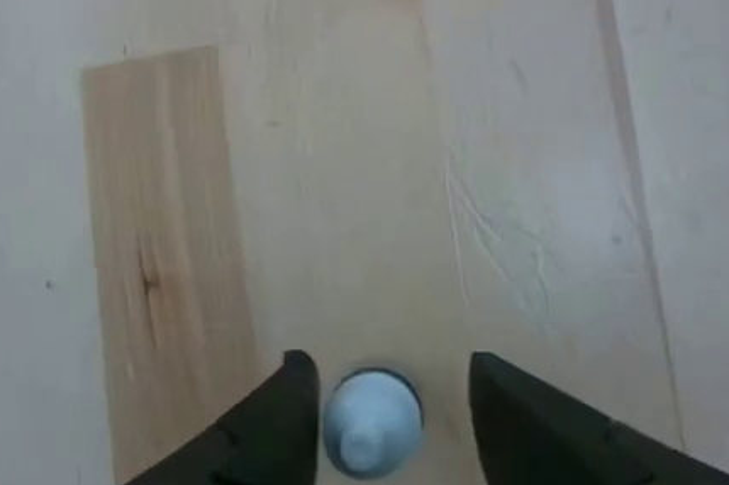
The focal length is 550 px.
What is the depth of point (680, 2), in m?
0.13
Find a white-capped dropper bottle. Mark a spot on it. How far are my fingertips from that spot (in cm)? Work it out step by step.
Where the fingertips would meet: at (395, 370), depth ~ 10.9 cm
White-capped dropper bottle: at (373, 426), depth ~ 8.5 cm
Forward = object depth - fingertip depth = 8.5 - 10.9 = -2.4 cm
Right of the fingertips ~ -0.6 cm
Down from the fingertips ~ 0.5 cm
Distance = sqrt(forward**2 + right**2 + down**2) = sqrt((-2.4)**2 + (-0.6)**2 + 0.5**2) = 2.5 cm
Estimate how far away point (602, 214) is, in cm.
12.5
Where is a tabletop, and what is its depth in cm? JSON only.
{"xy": [562, 173], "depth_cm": 12.7}
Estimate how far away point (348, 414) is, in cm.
8.7
